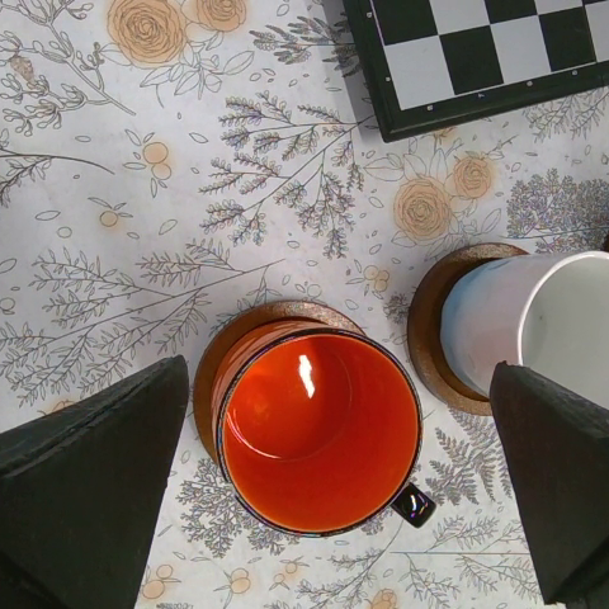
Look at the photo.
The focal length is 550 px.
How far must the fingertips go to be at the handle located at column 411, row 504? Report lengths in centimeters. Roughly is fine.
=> 13 centimeters
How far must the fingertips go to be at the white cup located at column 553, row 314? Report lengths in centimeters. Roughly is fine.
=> 23 centimeters
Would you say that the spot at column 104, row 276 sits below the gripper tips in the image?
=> no
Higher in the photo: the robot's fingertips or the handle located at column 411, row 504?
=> the robot's fingertips
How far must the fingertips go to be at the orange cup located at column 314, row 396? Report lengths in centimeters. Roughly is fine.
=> 16 centimeters
